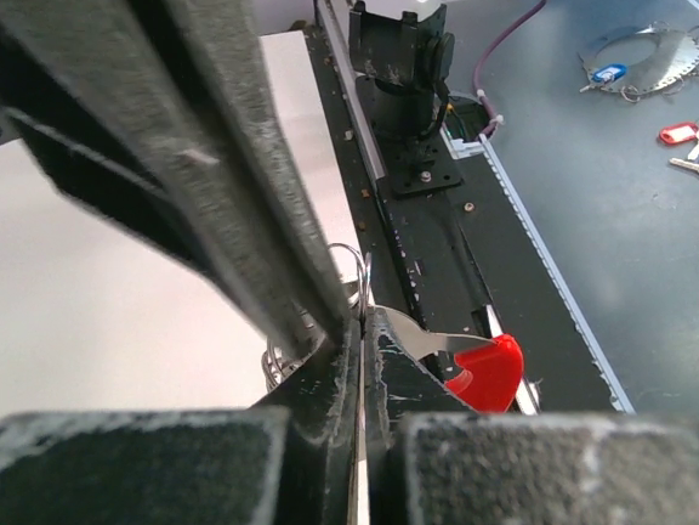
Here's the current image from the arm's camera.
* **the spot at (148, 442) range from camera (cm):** 3.4
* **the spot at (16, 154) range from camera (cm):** 58.8
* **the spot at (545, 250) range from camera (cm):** 46.3
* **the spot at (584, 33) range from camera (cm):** 66.3
